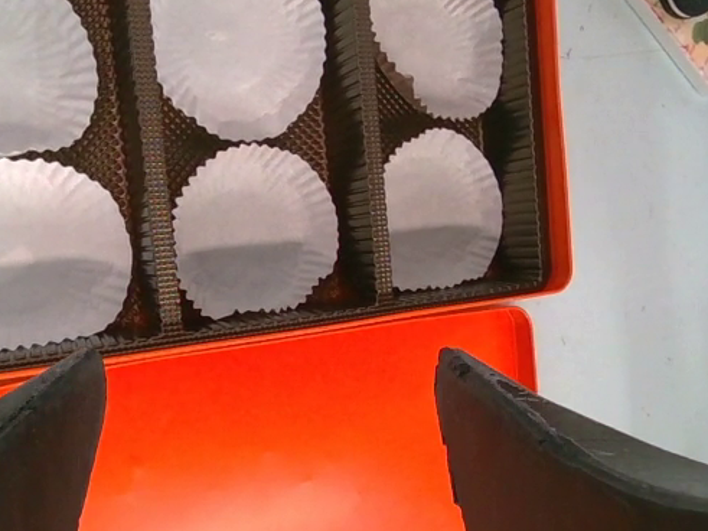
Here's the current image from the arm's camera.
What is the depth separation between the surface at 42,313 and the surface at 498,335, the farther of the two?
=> 0.131m
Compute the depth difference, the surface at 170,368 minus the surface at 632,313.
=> -0.157m
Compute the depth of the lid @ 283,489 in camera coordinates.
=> 0.325m
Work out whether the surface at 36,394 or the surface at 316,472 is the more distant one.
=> the surface at 316,472
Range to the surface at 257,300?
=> 0.294m
